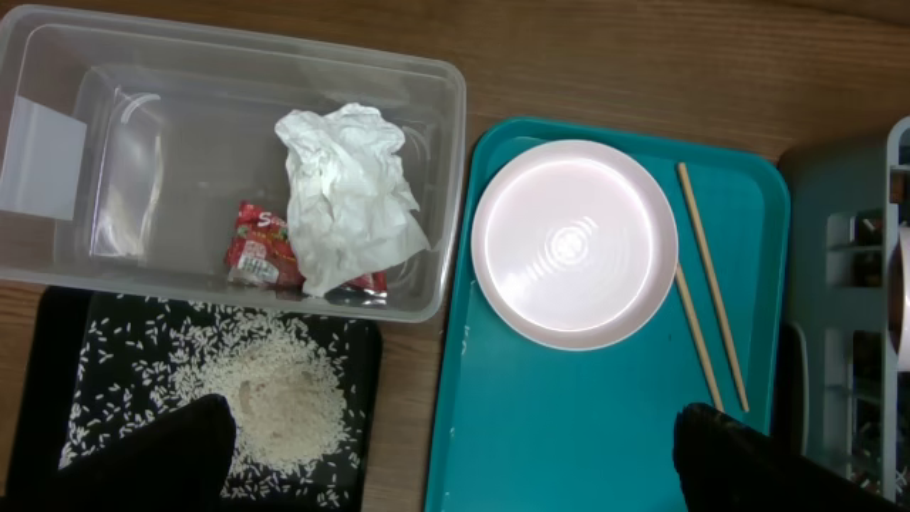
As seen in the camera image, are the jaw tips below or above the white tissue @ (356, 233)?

In the camera image, the jaw tips are below the white tissue @ (356, 233).

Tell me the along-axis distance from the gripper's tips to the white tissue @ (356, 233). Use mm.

It's 275mm.

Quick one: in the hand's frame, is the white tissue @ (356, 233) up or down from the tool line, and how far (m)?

Move 0.076m down.

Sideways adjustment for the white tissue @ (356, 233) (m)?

About 0.082m to the left, I think.

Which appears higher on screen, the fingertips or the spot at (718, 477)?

In the image, the fingertips appear higher than the spot at (718, 477).

